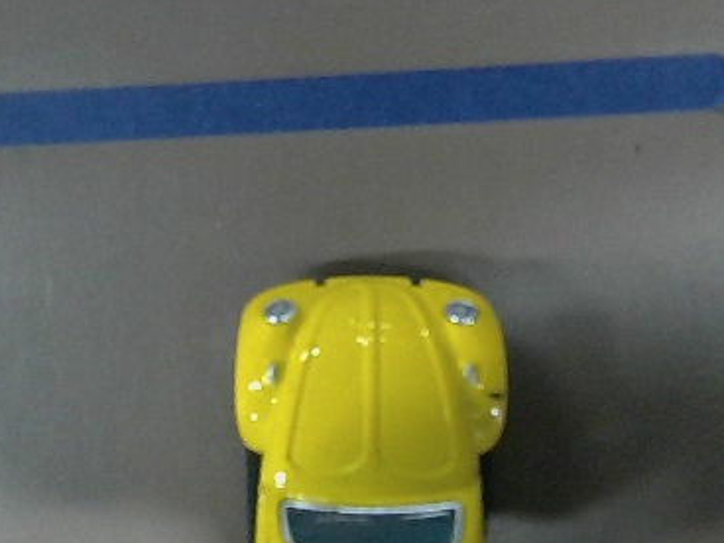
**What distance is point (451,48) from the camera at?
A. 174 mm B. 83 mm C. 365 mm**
A.

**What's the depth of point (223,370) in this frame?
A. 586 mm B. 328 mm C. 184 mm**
C.

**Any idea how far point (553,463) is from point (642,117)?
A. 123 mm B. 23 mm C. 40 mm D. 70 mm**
D.

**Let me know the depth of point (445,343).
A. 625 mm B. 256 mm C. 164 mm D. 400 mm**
C.

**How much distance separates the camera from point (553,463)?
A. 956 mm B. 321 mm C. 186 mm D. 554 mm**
C.

